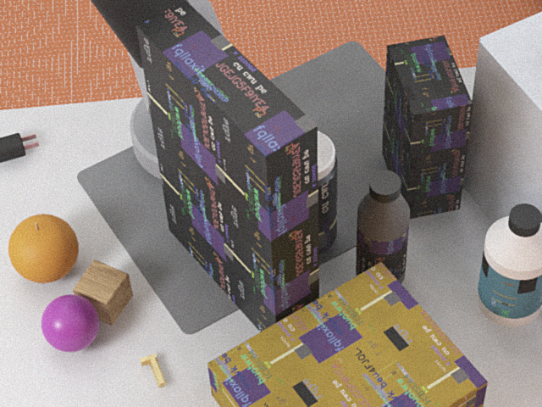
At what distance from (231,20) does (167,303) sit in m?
1.640

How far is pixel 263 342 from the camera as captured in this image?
1.253 m

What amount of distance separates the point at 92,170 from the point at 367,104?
12.63 inches

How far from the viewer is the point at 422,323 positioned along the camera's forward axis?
1.260 meters

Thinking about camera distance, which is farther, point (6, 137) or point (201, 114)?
point (6, 137)

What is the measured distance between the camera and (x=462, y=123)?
1302 mm

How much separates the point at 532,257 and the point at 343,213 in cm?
24.4

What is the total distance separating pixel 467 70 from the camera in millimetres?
1542

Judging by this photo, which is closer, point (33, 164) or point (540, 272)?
point (540, 272)

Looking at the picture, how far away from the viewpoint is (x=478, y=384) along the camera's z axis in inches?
47.92

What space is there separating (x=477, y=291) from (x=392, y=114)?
202mm

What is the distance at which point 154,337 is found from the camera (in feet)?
4.376

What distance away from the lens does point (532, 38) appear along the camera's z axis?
126.3cm

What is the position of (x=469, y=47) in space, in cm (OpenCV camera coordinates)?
(42.6, -33.3, 284.0)

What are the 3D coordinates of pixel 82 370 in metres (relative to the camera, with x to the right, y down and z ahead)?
(-0.187, 0.165, 1.314)

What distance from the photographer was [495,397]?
1279mm

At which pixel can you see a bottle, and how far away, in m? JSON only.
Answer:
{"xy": [512, 268], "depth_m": 1.251}

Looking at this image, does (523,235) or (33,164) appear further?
(33,164)
